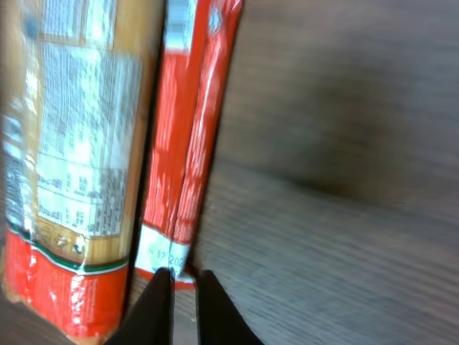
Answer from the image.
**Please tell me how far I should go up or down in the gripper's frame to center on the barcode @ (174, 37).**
6.8 centimeters up

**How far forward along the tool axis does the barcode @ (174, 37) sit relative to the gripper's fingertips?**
6.3 centimeters

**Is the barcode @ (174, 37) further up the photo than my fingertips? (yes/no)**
yes

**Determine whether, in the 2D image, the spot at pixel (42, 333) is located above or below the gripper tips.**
below

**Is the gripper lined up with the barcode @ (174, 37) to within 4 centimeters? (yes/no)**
no

